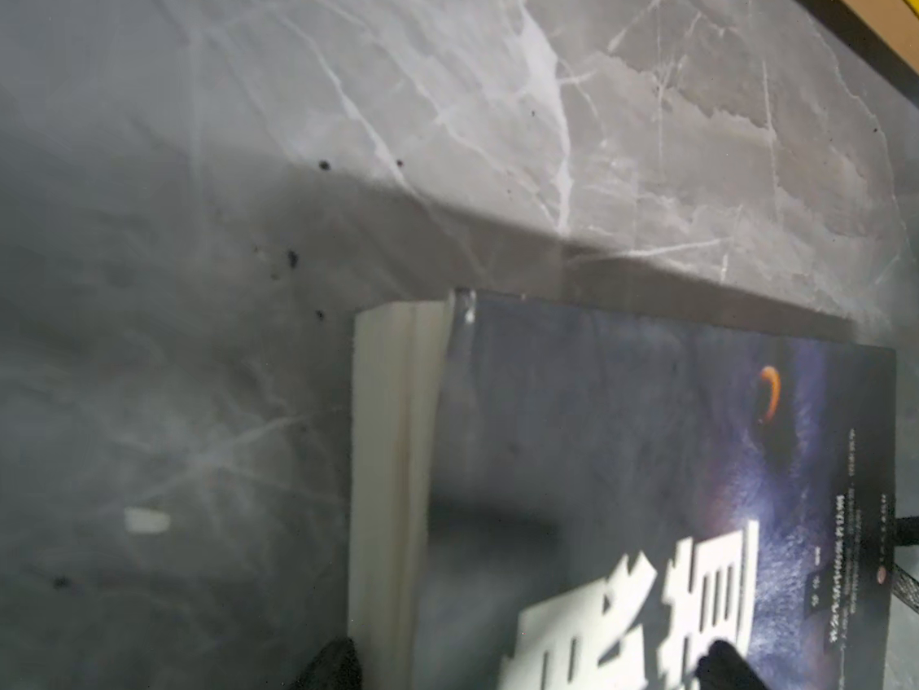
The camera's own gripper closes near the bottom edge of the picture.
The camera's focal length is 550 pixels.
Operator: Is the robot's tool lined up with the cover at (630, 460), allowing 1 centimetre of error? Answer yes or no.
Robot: No
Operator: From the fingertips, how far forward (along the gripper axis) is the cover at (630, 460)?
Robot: About 0.9 inches
